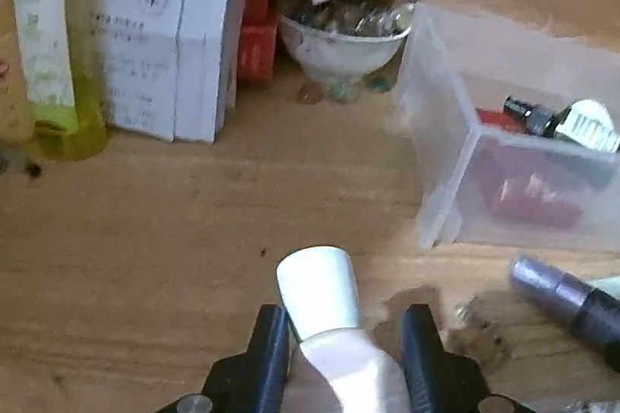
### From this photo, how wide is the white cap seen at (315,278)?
about 0.020 m

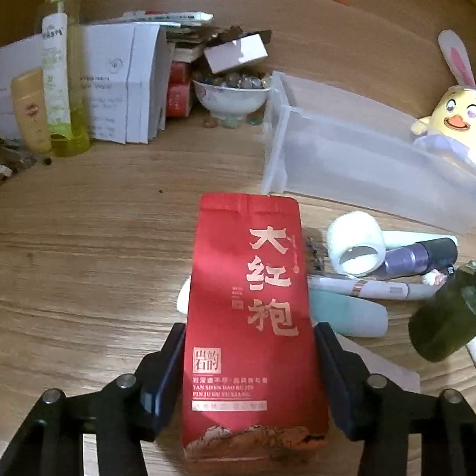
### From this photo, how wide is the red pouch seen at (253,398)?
about 0.052 m

